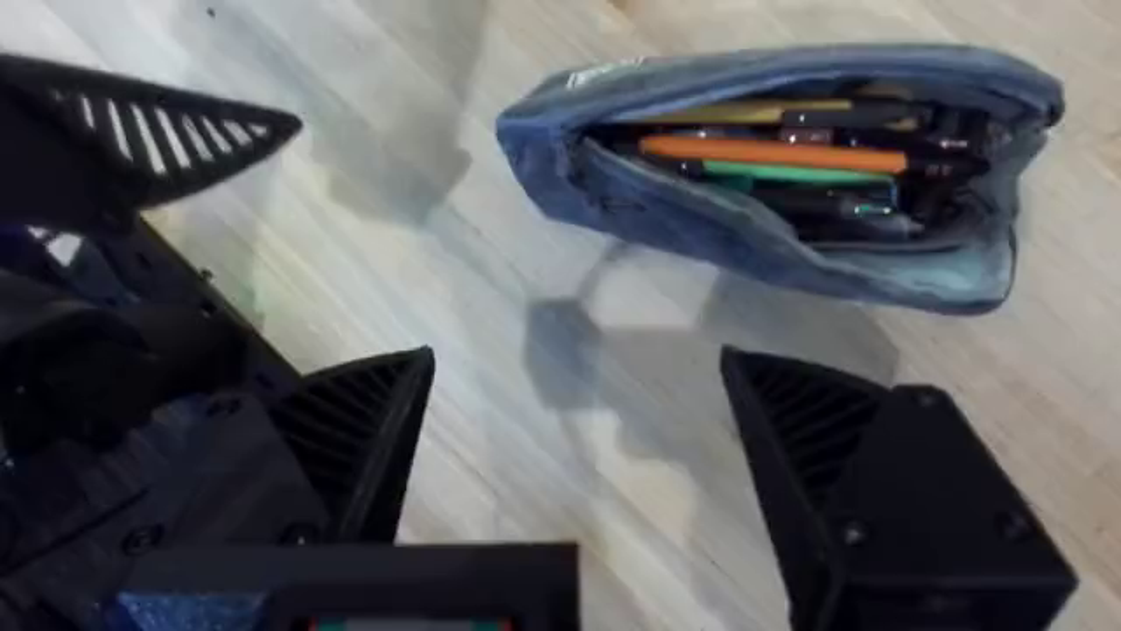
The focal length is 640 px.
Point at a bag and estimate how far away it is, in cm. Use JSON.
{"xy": [598, 186], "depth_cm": 27.2}
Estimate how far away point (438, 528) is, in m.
0.401
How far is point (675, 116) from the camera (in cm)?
28.0
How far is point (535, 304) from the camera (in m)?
0.364
